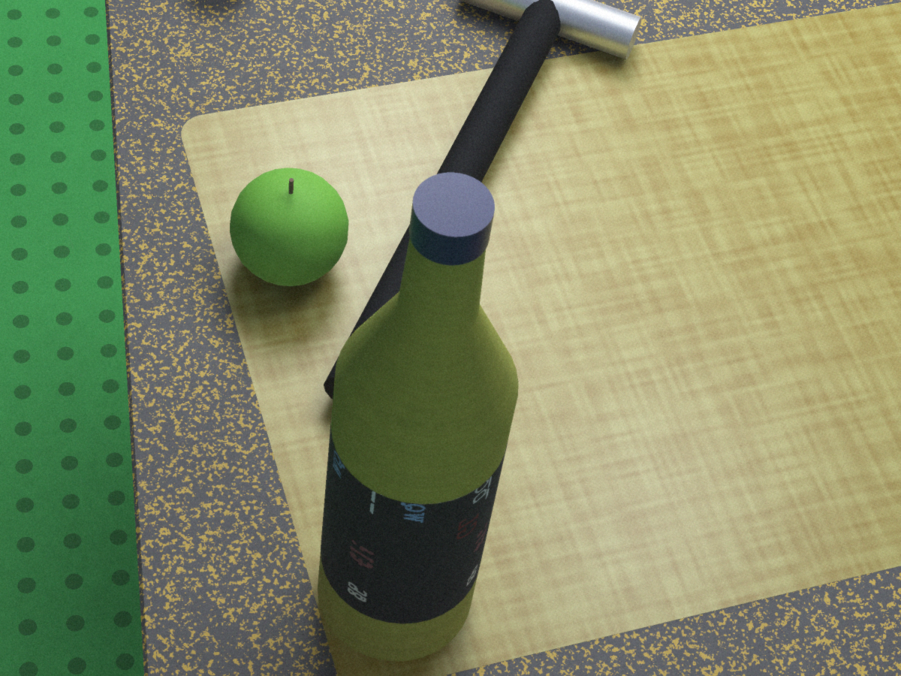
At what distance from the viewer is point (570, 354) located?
40.65 inches

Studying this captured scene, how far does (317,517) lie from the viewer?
3.150 ft

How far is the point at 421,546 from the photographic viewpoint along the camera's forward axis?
827mm

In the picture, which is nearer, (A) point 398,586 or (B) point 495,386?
(B) point 495,386

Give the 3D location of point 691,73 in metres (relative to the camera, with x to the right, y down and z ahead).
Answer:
(0.146, -0.160, 1.161)

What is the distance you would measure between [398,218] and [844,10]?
1.103 feet

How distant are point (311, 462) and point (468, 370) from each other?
0.806 ft

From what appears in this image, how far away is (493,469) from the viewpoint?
806 mm

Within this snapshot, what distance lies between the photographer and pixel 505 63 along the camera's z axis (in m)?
1.118

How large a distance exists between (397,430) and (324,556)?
14.7 centimetres

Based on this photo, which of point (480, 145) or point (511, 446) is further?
point (480, 145)

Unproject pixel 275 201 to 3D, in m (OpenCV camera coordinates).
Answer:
(-0.091, -0.071, 1.000)

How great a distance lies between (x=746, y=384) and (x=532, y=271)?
0.133 meters

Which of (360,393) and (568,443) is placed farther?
(568,443)

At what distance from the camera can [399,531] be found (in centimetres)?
81.7

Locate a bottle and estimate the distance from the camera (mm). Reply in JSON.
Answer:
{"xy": [417, 439], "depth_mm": 763}

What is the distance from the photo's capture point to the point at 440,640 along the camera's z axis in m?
0.916

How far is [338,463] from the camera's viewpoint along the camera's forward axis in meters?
0.811
